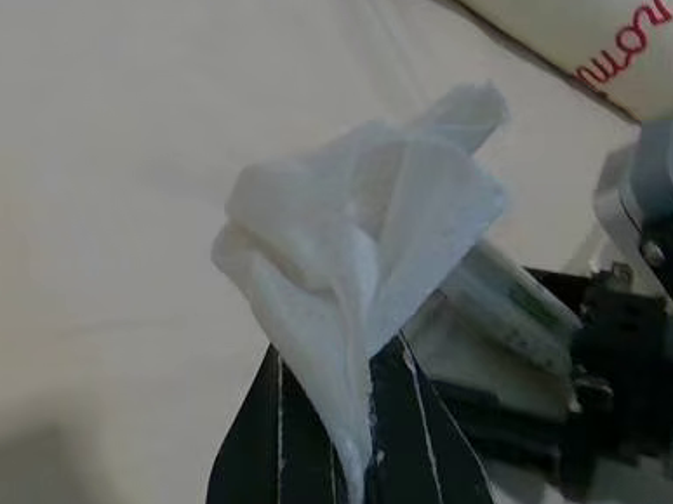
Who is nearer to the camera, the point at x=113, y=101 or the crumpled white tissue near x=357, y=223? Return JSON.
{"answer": "crumpled white tissue near x=357, y=223"}
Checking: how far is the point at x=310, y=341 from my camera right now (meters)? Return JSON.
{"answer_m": 0.082}
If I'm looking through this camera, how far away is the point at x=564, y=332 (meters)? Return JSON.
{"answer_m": 0.289}
